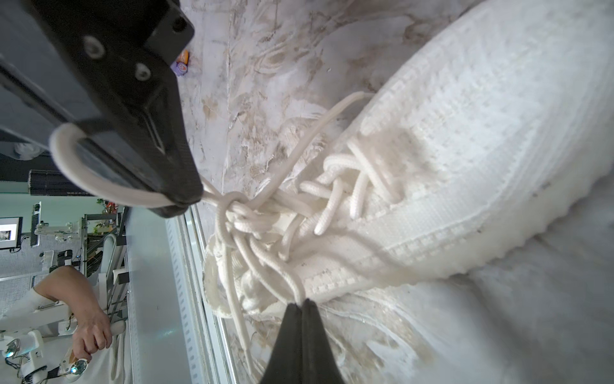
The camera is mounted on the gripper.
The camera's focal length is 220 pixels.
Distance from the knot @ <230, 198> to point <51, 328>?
1.162 meters.

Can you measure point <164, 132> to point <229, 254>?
0.063 meters.

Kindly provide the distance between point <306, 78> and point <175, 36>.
0.104 meters.

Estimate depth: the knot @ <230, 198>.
0.101 meters.

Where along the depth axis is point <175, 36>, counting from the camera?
0.110 meters.

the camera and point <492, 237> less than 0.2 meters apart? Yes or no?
Yes.

